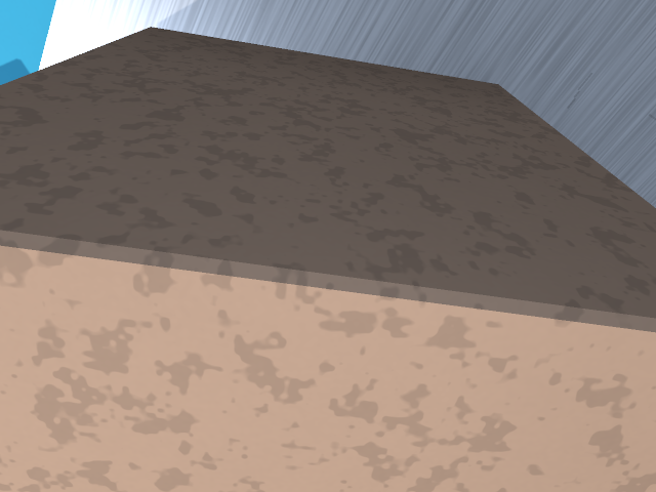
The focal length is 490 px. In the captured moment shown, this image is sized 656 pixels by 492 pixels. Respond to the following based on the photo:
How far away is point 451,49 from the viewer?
11.6 centimetres

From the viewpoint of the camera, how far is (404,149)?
0.065m

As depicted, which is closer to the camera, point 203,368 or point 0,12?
point 203,368

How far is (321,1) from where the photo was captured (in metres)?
0.111

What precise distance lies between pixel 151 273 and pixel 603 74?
12.2 centimetres

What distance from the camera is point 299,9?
11.2 centimetres

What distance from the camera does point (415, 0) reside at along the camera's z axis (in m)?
0.110

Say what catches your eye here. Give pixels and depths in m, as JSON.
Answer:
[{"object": "box", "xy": [312, 282], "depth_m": 0.037}]

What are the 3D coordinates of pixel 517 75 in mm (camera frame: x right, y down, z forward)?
(46, -41, 118)

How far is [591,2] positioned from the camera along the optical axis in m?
0.110

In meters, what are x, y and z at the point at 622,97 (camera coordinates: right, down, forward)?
(0.073, -0.037, 0.121)

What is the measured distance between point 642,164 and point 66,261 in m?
0.141

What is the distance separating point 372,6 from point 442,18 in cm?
1.6

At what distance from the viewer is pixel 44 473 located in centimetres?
4.9

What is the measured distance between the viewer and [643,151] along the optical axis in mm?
128

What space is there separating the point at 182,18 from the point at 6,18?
0.042m
